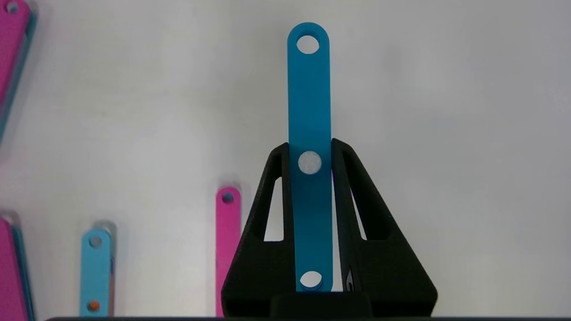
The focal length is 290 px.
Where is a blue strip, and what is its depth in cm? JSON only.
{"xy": [96, 254], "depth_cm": 21.7}
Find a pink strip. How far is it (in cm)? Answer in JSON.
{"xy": [226, 207], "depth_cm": 23.3}
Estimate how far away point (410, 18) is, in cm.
26.3
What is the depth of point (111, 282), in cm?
22.5
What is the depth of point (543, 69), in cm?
28.6
